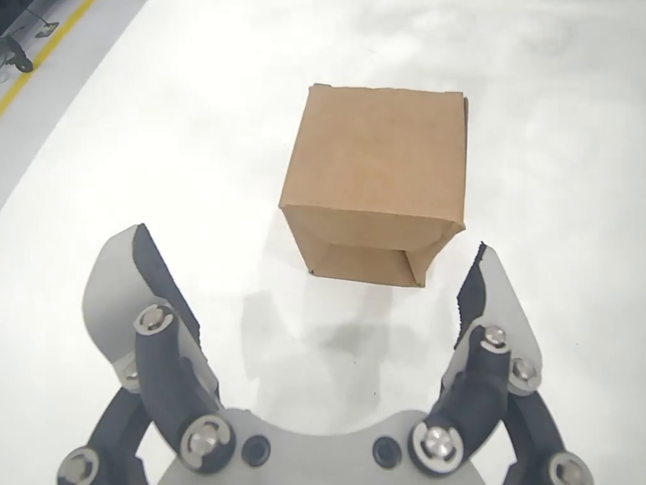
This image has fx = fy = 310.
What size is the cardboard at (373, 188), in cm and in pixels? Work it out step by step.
Real size: about 11.3 cm
Endpoints: (368, 282), (379, 88)
Apparent size = sqrt((379 - 368)^2 + (282 - 88)^2) = 194 px
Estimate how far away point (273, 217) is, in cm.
22.5
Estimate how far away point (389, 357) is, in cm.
18.1
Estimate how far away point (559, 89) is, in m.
0.26
